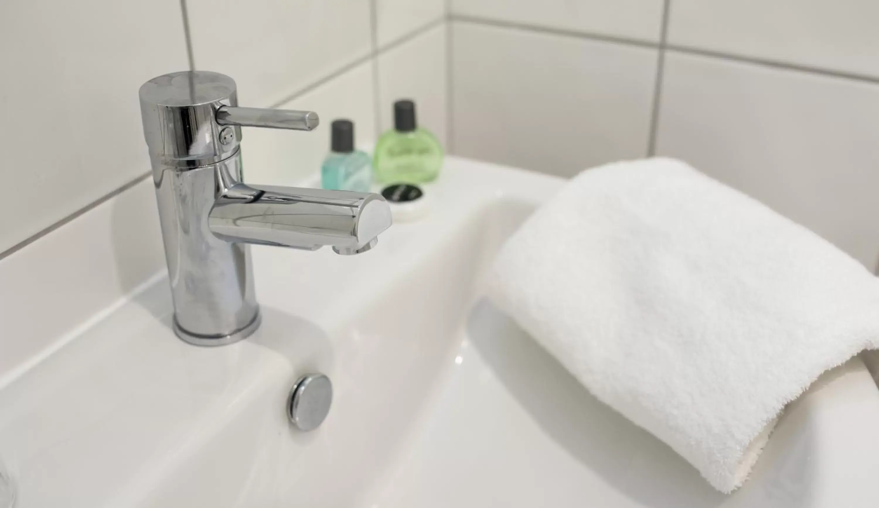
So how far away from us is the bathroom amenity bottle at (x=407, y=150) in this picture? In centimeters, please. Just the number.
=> 91.6
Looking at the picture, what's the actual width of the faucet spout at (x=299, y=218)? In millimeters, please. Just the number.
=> 34
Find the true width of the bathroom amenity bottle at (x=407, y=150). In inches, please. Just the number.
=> 2.0
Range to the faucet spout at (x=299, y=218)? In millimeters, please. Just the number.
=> 678
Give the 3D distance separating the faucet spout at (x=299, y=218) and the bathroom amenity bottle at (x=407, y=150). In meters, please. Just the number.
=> 0.252
